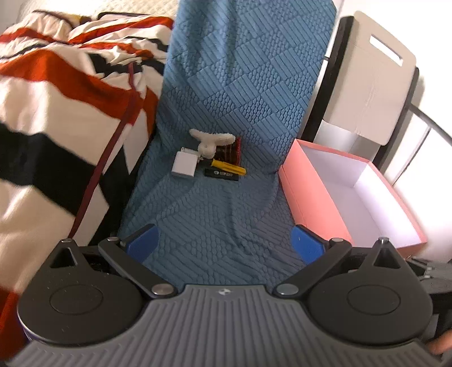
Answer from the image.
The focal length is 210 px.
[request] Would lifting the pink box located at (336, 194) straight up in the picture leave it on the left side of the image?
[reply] no
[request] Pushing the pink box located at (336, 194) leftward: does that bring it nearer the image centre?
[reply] yes
